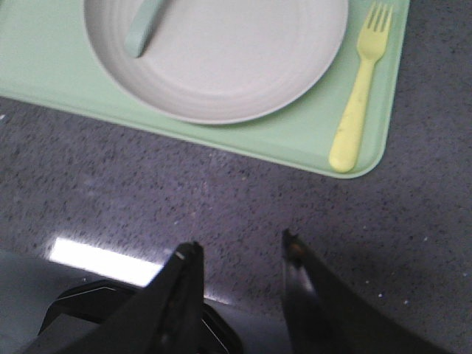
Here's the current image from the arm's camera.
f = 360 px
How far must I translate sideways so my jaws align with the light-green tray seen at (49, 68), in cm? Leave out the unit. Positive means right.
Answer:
-17.2
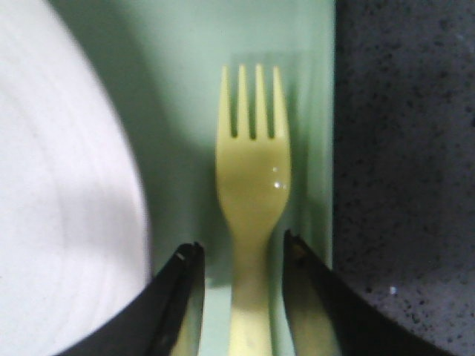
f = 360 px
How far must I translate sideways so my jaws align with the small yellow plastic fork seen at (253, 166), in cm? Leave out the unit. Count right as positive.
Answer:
0.3
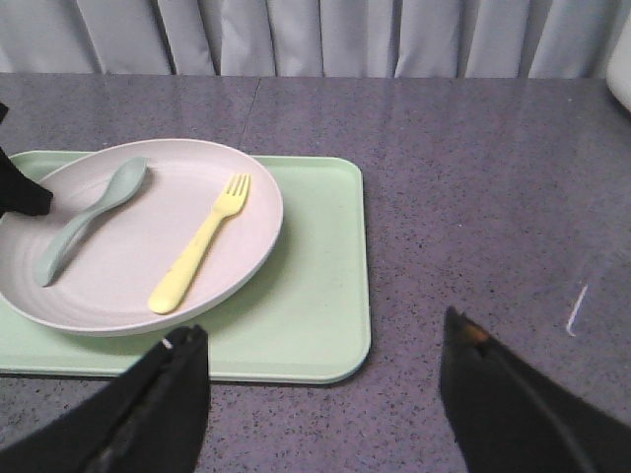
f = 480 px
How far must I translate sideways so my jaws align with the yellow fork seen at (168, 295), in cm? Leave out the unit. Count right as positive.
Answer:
-11.5
